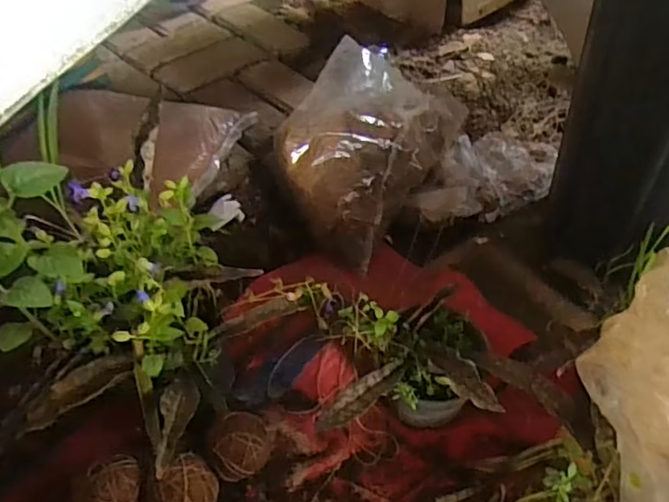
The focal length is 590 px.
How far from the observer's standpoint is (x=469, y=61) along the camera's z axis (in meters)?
1.249

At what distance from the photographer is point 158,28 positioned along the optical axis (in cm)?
131.0

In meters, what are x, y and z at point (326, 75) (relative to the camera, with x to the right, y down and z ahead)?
(-0.007, -0.240, 0.819)

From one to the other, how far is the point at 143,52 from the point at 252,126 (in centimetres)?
35.7

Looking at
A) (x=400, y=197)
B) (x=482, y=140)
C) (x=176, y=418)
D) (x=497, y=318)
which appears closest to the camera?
(x=176, y=418)

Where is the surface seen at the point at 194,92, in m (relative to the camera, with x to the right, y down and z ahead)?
(-0.251, -0.291, 1.121)

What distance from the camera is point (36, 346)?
2.723 ft

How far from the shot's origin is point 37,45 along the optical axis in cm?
53.9

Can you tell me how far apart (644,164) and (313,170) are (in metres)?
0.440

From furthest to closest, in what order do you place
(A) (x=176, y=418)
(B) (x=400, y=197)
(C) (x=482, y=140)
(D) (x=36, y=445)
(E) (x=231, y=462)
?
(C) (x=482, y=140), (B) (x=400, y=197), (D) (x=36, y=445), (E) (x=231, y=462), (A) (x=176, y=418)

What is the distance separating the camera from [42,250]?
1.967ft

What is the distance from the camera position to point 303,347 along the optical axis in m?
0.773

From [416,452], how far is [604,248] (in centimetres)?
34.1

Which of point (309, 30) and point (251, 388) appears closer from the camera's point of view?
point (251, 388)

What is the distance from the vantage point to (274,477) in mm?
670

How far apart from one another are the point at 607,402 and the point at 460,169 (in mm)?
517

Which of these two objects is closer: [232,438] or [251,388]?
[232,438]

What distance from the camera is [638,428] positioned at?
0.477 m

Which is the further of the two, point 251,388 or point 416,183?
point 416,183

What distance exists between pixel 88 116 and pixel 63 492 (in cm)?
55.4

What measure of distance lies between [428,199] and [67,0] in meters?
0.544

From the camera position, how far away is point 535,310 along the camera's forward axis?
33.09 inches

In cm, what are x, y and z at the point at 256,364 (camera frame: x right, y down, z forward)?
(-9.8, 14.6, 76.9)
